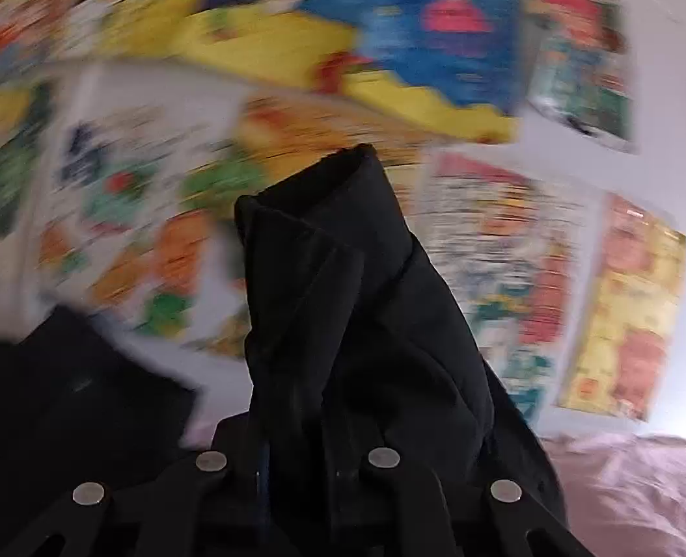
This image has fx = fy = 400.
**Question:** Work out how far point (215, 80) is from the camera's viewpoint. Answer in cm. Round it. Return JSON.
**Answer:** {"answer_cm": 48}

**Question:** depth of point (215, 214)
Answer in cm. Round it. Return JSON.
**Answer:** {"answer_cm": 50}

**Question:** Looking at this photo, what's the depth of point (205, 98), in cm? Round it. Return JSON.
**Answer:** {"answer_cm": 49}

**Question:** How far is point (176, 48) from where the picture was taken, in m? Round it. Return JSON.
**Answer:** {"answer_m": 0.45}

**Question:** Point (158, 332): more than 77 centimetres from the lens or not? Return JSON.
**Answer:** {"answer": false}

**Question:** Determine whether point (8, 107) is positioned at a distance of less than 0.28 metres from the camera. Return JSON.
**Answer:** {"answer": false}

